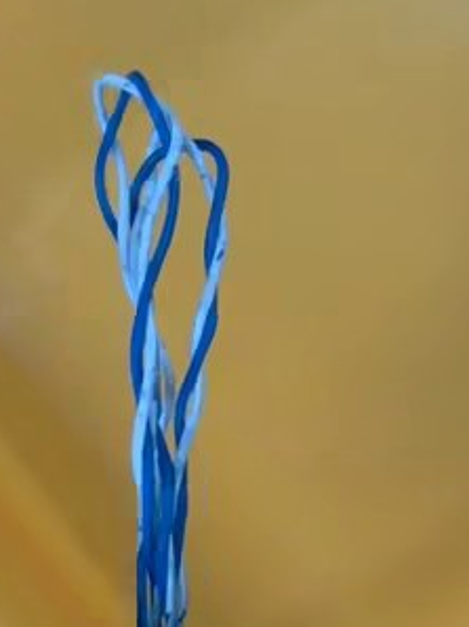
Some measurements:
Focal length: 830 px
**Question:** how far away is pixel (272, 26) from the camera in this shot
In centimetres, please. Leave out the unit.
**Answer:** 23.6

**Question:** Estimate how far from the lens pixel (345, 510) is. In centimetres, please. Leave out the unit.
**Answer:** 24.8

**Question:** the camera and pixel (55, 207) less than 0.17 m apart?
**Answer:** No.

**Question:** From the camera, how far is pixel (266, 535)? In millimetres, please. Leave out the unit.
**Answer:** 248

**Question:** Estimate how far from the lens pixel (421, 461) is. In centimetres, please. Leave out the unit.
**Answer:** 24.8

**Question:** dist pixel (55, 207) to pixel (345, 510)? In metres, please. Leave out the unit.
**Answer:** 0.123

